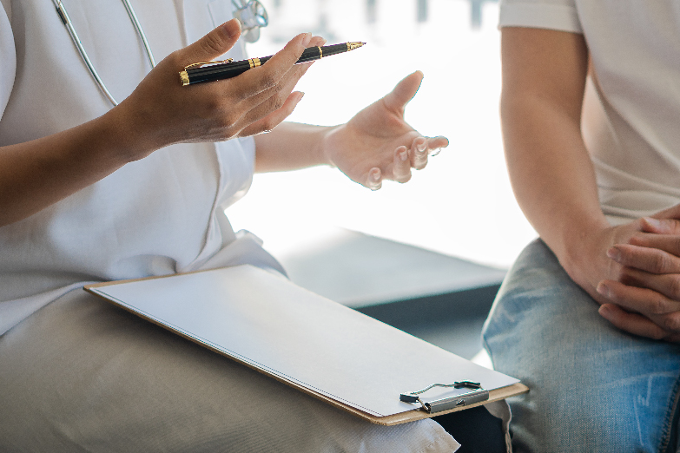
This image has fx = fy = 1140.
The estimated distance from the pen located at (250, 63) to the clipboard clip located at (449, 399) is 28.7 cm.
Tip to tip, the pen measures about 13.6 cm.
